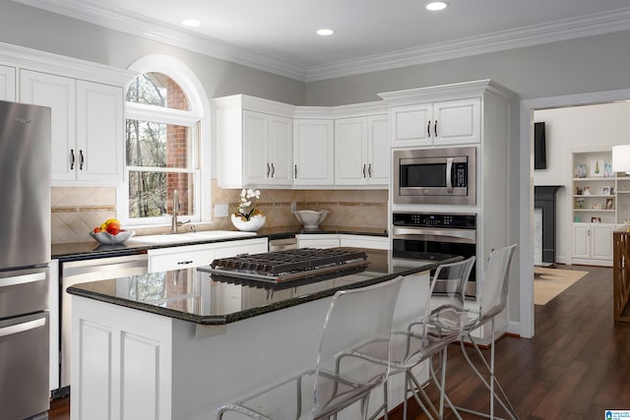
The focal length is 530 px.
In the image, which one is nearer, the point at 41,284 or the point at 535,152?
the point at 41,284

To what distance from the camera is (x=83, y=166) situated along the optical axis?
3857mm

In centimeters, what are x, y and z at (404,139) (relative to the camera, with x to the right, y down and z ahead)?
(83, -66, 496)

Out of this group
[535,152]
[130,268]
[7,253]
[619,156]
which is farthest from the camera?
[535,152]

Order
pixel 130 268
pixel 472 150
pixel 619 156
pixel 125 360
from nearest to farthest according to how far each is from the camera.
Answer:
pixel 125 360 → pixel 130 268 → pixel 472 150 → pixel 619 156

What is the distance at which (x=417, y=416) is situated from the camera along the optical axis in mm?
3186

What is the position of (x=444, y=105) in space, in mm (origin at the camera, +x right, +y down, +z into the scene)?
(1145, -923, 4711)

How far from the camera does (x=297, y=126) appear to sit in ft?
19.2

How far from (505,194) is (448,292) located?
265 cm

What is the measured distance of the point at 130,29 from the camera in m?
4.54

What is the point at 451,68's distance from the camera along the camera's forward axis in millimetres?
5367

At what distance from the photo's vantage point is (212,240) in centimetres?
452

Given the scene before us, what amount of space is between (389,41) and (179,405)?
14.1ft

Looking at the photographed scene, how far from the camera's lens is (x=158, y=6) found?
429 centimetres

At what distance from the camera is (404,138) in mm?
4957

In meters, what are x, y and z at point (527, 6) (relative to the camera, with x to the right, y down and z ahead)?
(1.69, -1.62, 4.24)

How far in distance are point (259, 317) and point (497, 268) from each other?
131cm

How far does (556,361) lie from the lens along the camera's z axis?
4203 mm

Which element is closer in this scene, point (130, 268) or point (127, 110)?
point (130, 268)

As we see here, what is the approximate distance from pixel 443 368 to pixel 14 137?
2.67 meters

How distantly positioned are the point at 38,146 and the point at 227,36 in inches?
98.2

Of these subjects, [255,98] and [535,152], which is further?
[535,152]

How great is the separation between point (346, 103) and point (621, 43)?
2.75m
